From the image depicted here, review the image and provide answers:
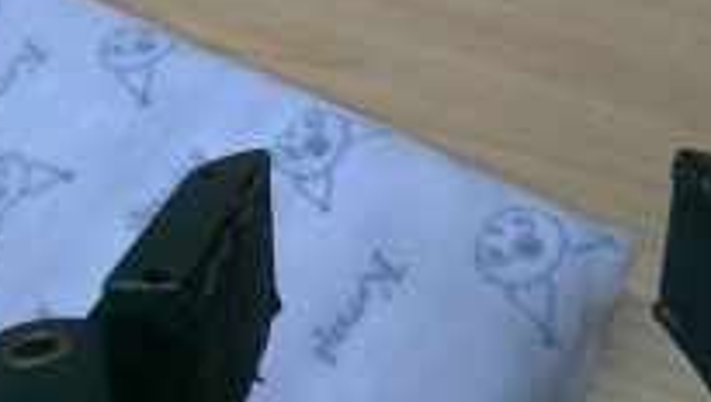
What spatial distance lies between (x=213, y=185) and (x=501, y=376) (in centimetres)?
7.4

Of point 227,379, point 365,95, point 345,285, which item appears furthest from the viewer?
point 365,95

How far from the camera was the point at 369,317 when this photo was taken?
0.157 meters

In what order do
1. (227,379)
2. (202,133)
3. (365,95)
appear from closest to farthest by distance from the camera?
1. (227,379)
2. (202,133)
3. (365,95)

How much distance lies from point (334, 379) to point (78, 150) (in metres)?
0.089

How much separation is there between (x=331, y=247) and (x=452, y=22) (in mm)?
94

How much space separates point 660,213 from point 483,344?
6.6 centimetres

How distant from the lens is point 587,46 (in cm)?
21.1

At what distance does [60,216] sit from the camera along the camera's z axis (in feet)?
0.594

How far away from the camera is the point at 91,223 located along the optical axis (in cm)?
17.9

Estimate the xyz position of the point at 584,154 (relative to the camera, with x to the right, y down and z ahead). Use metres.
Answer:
(0.060, -0.012, 0.193)

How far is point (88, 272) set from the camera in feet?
0.569

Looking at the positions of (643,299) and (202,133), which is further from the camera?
(202,133)

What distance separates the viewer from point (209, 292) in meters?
0.076

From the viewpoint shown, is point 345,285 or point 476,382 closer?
point 476,382

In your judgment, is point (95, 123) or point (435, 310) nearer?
point (435, 310)

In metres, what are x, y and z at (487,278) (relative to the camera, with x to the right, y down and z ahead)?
(0.026, 0.015, 0.150)

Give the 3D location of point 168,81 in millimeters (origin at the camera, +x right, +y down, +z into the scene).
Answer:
(-48, -31, 196)

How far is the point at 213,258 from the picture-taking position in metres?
0.078

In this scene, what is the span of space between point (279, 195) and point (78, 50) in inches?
2.87

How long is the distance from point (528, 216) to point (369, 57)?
89 mm

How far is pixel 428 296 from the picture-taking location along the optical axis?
0.504 ft

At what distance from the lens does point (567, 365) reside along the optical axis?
0.472 ft
